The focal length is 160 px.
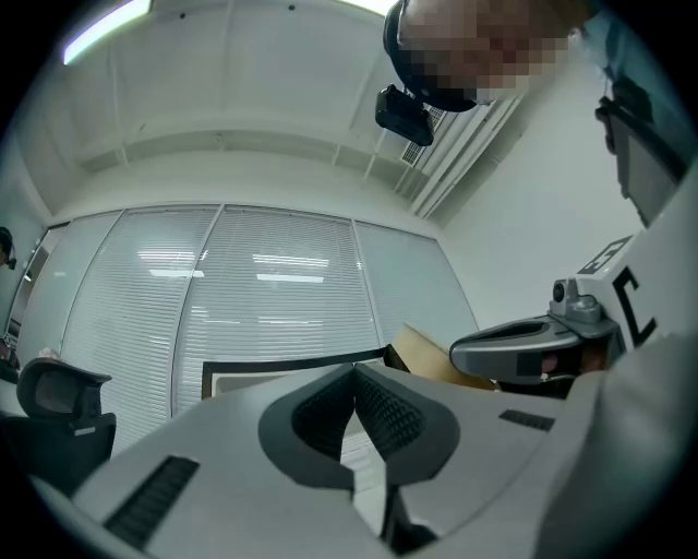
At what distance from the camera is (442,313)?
1.243 m

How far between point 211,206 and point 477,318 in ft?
8.668

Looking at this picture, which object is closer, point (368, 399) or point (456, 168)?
point (368, 399)

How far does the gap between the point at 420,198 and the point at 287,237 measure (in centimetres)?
164.4

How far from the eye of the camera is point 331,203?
1517mm

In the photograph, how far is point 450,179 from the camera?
58.90 inches

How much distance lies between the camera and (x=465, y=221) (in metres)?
1.674

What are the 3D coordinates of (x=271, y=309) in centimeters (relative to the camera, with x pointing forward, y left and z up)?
(85.2, 44.7, -15.4)

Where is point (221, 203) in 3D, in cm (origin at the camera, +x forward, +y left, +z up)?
(109.6, 108.9, 65.5)

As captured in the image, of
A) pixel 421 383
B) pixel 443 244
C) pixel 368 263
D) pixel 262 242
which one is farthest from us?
pixel 443 244

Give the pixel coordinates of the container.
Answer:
[428, 356]

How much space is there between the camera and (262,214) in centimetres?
119.3

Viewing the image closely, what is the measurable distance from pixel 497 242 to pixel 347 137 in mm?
2085

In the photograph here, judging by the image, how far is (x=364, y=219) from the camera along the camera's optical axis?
1.523m

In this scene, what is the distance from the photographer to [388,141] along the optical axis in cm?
174.7

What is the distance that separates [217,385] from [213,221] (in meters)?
1.278

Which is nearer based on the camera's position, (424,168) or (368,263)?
(368,263)

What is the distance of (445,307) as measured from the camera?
130.0 cm
